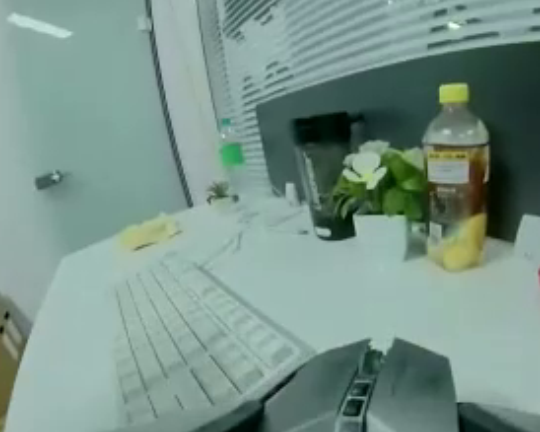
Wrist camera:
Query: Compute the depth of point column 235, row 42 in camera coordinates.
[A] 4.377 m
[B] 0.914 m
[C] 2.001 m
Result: [B] 0.914 m
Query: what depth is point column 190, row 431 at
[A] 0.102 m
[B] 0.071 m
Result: [B] 0.071 m
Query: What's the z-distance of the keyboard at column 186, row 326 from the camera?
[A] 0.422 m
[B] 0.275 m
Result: [B] 0.275 m
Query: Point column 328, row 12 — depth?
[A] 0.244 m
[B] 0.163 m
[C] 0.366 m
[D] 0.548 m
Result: [D] 0.548 m
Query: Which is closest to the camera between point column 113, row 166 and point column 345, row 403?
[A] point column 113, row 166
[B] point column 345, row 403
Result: [B] point column 345, row 403
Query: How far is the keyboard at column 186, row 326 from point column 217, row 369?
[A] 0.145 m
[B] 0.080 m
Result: [B] 0.080 m
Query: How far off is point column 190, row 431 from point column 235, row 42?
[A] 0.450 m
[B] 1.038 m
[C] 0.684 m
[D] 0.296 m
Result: [B] 1.038 m
